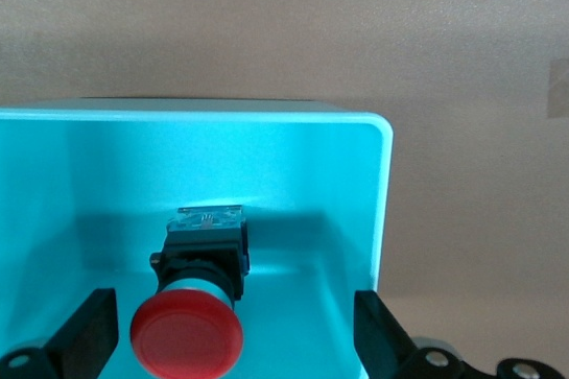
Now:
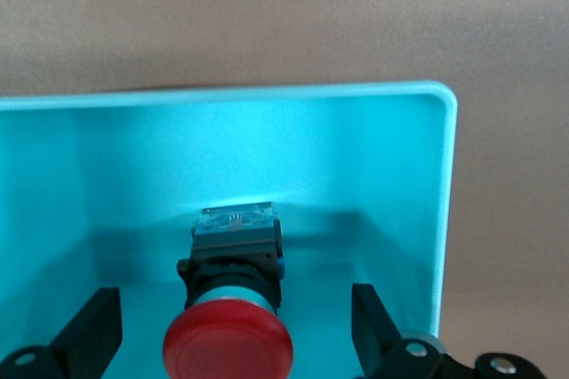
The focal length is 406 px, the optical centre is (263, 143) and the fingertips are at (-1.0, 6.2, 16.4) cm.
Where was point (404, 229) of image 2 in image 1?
[353, 235]
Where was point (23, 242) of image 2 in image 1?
[16, 228]
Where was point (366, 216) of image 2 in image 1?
[327, 221]
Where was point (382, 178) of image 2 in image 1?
[340, 188]
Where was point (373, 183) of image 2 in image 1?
[333, 192]
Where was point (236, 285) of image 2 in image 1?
[199, 277]
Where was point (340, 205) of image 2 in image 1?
[305, 209]
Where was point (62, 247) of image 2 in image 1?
[50, 232]
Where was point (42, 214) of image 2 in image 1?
[33, 202]
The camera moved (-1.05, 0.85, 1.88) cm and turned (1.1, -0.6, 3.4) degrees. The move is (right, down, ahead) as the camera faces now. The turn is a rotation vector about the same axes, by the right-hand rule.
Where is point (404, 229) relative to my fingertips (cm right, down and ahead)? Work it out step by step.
Same point in image 1: (353, 235)
Lens distortion: small
Corrected for the turn = (353, 235) rotated by (-1.1, 0.6, -3.4) degrees = (363, 238)
Shift in x = 363 − 404 = -41 px
Pixels from centre = 363 − 263 = 100 px
Depth = (focal length × move right − pixels from centre × move ahead) / shift = (406 × (-1.05) − 100 × 1.88) / (-41) = (-426.3 − 188) / (-41) = -614.3 / (-41) = 15.0 cm
Right of the camera = (x − centre x) × depth / focal length = (404 − 263) × 15.0 / 406 = 5.2 cm
Down from the camera = (y − centre y) × depth / focal length = (229 − 143) × 15.0 / 406 = 3.2 cm
Offset = (right, down, depth) − fingertips = (5.2, 3.2, 15.0) − (-1.0, 6.2, 16.4) = (6.2, -3.0, -1.4) cm
Is that point where the fingertips would close? no
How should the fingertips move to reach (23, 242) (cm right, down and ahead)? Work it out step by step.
Same point in image 1: (16, 228)
Lens distortion: small
Corrected for the turn = (16, 228) rotated by (-1.1, 0.6, -3.4) degrees = (26, 250)
Shift in y = 250 − 242 = 8 px, too small to triangulate
Depth by eye ≈ 14.4 cm
Right of the camera = (x − centre x) × depth / focal length = (23 − 263) × 14.4 / 406 = -8.5 cm
Down from the camera = (y − centre y) × depth / focal length = (242 − 143) × 14.4 / 406 = 3.5 cm
Offset = (right, down, depth) − fingertips = (-8.5, 3.5, 14.4) − (-1.0, 6.2, 16.4) = (-7.5, -2.7, -2.0) cm
Is that point where the fingertips would close? no
